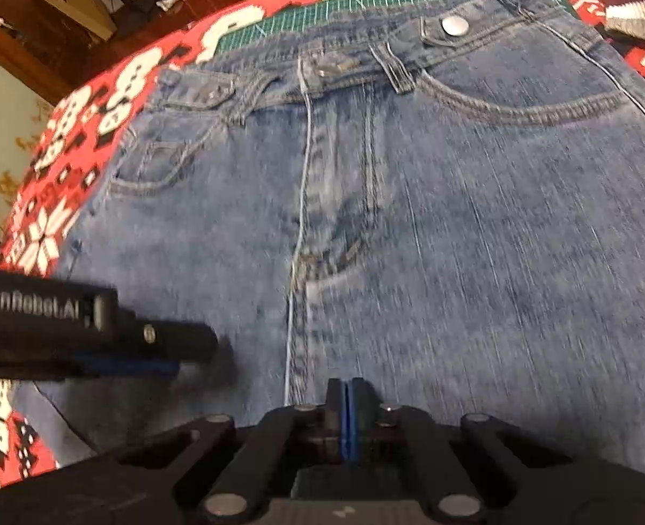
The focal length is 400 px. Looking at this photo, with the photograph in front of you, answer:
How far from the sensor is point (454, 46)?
0.210 meters

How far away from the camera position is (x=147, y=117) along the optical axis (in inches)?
11.96

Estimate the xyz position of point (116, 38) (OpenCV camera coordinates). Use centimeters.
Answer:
(-123.0, -134.4, 186.5)

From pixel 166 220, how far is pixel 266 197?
0.075 m

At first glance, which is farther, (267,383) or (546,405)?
(267,383)

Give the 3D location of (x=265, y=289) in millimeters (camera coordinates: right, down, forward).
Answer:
(-28, 13, 194)

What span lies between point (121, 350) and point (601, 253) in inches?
7.71

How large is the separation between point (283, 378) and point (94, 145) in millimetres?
333

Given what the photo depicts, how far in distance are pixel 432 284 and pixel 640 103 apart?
0.162 metres

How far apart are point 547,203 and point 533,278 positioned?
3.7cm

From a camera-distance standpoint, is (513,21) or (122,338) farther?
(513,21)

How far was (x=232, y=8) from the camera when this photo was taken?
0.359 meters

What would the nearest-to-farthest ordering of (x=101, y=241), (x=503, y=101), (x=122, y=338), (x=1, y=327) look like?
1. (x=1, y=327)
2. (x=122, y=338)
3. (x=503, y=101)
4. (x=101, y=241)

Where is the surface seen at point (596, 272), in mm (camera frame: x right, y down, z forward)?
(115, 2, 139)

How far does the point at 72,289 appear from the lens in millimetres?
106

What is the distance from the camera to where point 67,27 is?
69.55 inches

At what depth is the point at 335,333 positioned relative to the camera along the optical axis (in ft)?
0.564

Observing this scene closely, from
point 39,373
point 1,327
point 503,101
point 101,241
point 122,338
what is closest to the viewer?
point 1,327

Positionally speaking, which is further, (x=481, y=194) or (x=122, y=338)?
(x=481, y=194)

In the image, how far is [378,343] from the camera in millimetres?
164

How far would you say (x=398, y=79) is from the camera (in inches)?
8.40

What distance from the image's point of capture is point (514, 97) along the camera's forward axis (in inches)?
7.15

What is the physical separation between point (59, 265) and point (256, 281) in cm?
21.5
